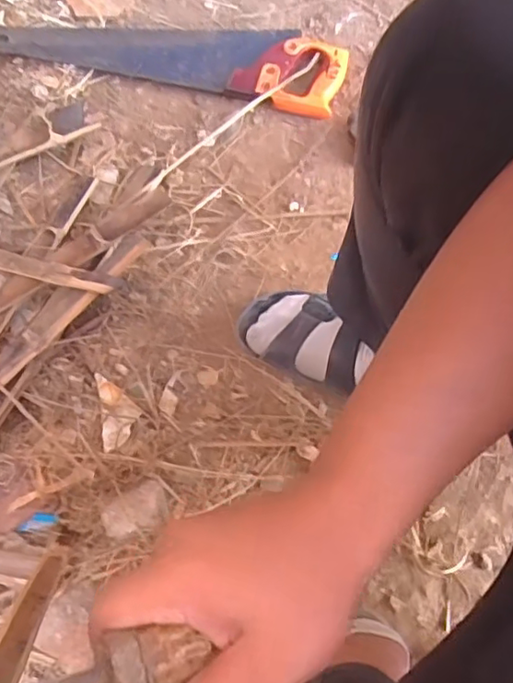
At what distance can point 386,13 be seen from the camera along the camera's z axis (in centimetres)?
91.2

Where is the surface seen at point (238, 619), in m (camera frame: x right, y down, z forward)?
(-0.008, 0.114, 0.247)

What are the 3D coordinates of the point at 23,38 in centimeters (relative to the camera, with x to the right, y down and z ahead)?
(-34.5, -44.9, 83.6)

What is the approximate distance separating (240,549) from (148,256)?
1.764 feet

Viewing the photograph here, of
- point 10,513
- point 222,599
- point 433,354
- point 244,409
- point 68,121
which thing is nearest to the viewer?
point 222,599

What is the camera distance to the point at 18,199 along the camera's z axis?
29.93 inches

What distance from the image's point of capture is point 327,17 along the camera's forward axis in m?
0.916

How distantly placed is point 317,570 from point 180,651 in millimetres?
67

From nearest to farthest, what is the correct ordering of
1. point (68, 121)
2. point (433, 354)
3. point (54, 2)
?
point (433, 354) → point (68, 121) → point (54, 2)

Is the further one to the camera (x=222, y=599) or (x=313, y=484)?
(x=313, y=484)

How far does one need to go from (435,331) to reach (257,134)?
2.052ft

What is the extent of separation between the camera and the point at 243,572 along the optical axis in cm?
25.3

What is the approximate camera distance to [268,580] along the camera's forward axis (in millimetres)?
254

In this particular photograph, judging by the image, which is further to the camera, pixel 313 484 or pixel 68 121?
pixel 68 121

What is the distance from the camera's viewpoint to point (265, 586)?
25.2cm

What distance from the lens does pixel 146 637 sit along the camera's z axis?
25.0 centimetres

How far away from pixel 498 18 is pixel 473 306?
21.1 cm

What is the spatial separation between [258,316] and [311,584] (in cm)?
48.6

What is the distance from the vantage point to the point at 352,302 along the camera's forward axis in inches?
22.70

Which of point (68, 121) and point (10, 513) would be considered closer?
point (10, 513)

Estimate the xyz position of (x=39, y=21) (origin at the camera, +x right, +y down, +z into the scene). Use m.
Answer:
(-0.331, -0.487, 0.859)

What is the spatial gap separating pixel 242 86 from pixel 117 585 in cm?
76.5

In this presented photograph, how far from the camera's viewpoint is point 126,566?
0.582m
